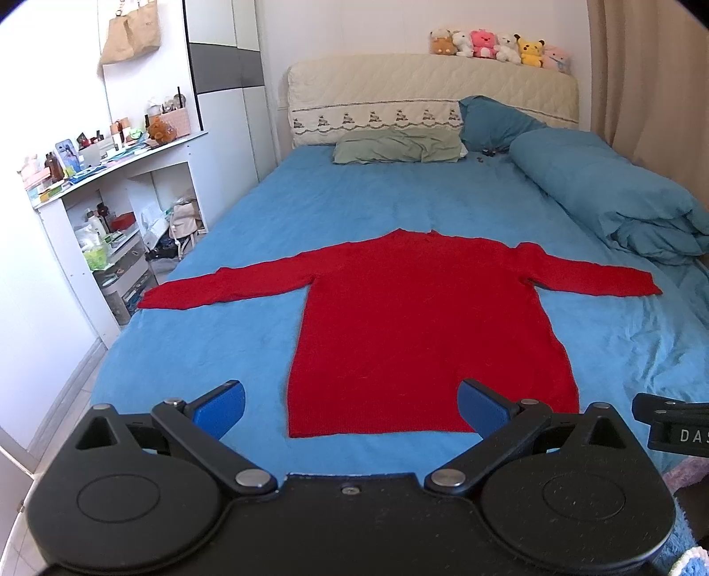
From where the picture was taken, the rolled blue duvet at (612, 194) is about 64.6 centimeters away.
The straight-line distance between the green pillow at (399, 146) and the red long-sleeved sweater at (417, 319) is 115.6 centimeters.
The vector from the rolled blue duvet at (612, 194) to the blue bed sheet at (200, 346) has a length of 105.1 centimeters.
